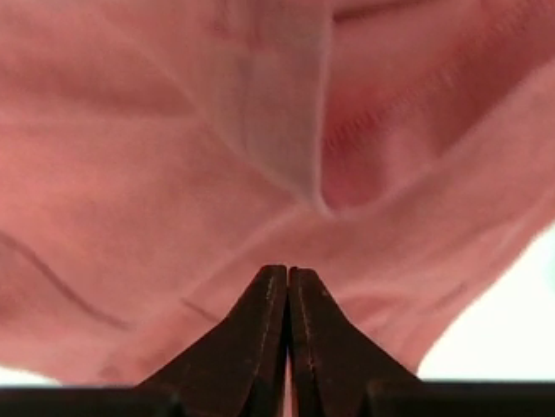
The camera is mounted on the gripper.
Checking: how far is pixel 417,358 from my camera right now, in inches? around 11.0 inches
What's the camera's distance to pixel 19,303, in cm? around 17.2 centimeters
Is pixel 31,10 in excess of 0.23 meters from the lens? no
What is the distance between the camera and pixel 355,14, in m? around 0.164 meters
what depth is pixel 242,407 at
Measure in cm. around 7.1 centimeters
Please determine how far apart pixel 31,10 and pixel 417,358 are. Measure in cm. around 20.9 centimeters
